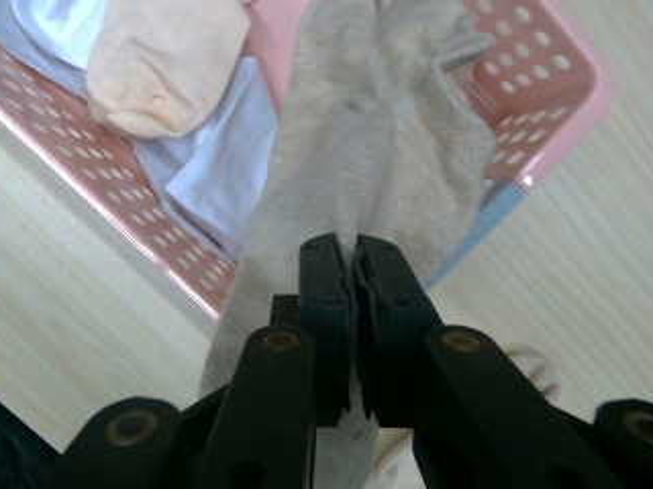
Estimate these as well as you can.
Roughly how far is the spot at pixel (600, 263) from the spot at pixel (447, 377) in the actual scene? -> 29.8 cm
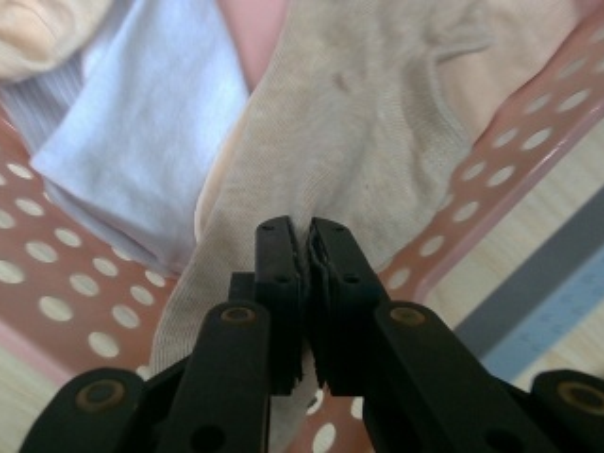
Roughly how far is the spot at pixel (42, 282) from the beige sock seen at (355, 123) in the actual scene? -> 10.4 cm
